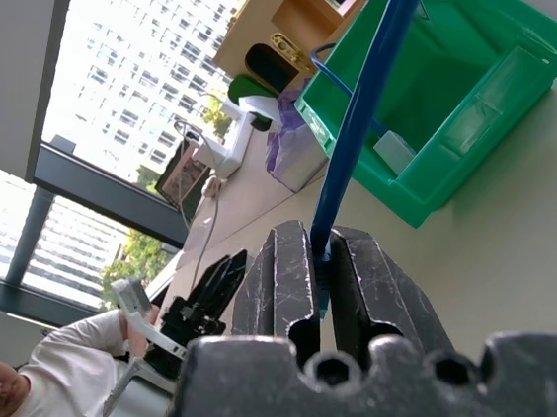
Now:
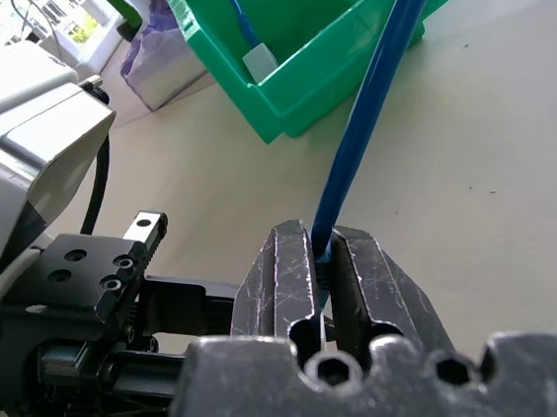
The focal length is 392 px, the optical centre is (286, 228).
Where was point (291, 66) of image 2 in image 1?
[425, 156]
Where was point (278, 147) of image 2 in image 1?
[423, 222]
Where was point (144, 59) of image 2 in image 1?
[284, 155]
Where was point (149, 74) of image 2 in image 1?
[289, 165]
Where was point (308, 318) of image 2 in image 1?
on the gripper
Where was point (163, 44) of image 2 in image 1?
[297, 140]
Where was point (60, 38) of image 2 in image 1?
[211, 143]
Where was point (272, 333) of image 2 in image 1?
on the gripper
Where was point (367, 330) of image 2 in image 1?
on the gripper
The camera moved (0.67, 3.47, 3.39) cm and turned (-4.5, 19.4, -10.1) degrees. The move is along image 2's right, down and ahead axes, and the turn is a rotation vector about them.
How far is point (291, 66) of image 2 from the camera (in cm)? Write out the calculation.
Match in image 1: (425, 156)
Lens distortion: small
Without the rotation = (425, 156) rotated by (4.5, -19.4, 10.1) degrees = (301, 142)
Disparity in y = 142 - 66 = 76 px
Pixels from centre = 142 - 228 = -86 px
Depth = (focal length · move down - pixels from centre · move ahead) / disparity = (392 · 3.47 - (-86) · 3.39) / 76 = (1360.24 - (-291.54)) / 76 = 1651.78 / 76 = 21.7 cm
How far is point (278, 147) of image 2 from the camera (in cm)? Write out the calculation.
Match in image 1: (423, 222)
Lens distortion: small
Without the rotation = (423, 222) rotated by (4.5, -19.4, 10.1) degrees = (287, 204)
Disparity in y = 204 - 147 = 57 px
Pixels from centre = 204 - 228 = -24 px
Depth = (focal length · move down - pixels from centre · move ahead) / disparity = (392 · 3.47 - (-24) · 3.39) / 57 = (1360.24 - (-81.36)) / 57 = 1441.6 / 57 = 25.3 cm
